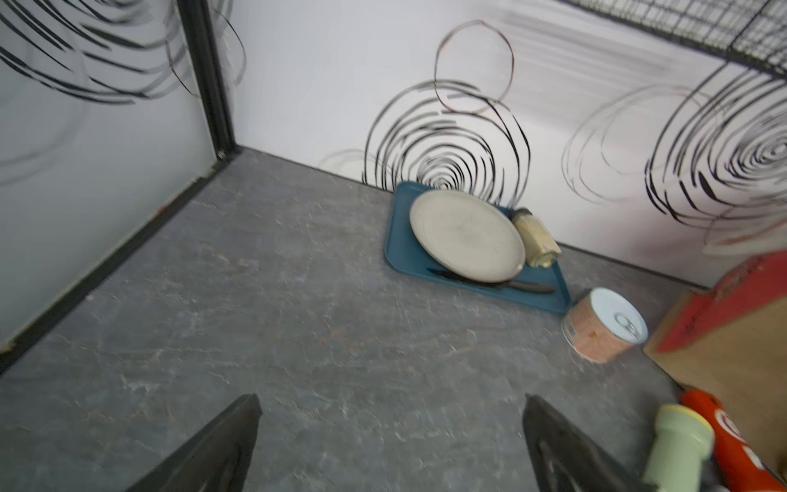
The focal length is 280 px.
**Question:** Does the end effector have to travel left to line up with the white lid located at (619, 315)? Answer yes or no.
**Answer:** No

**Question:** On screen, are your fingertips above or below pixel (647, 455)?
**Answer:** Above

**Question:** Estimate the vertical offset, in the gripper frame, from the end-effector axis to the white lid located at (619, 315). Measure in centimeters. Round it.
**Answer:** 15 cm down

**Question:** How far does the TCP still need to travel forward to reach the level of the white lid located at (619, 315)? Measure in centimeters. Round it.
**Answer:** Approximately 23 cm

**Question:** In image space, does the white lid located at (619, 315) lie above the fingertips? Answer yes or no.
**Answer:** Yes

